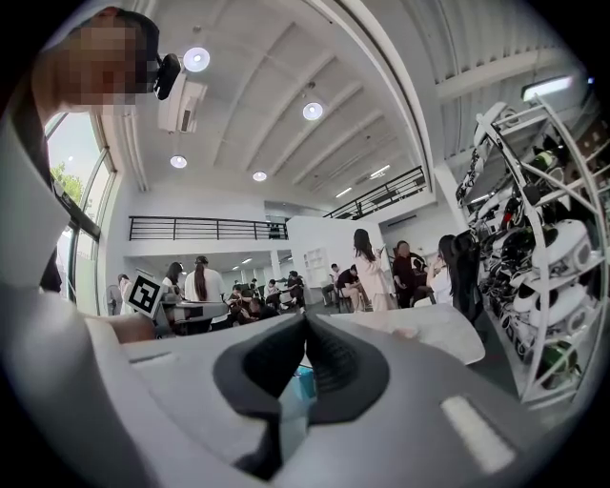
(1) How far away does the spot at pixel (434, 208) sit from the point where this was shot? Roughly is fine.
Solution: The camera is 427 cm from the spot at pixel (434, 208).
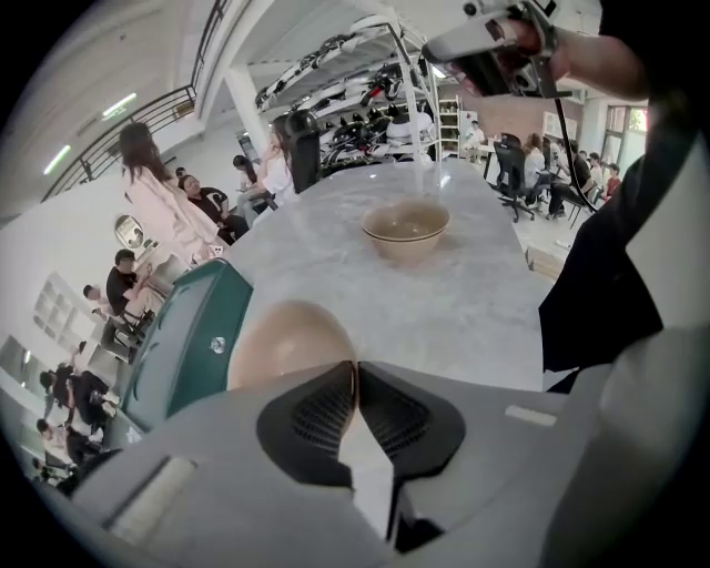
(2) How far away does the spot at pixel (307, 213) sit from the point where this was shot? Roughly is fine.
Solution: The camera is 45 cm from the spot at pixel (307, 213).
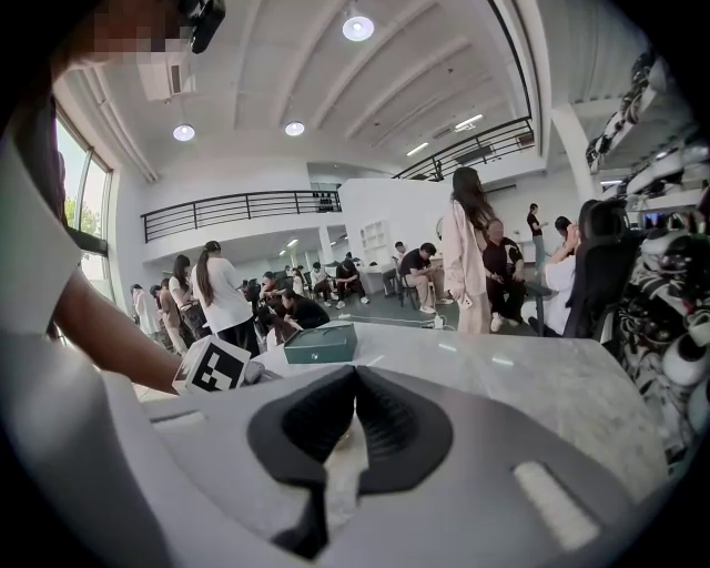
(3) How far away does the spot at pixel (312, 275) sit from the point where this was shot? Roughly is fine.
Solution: The camera is 468 cm from the spot at pixel (312, 275).
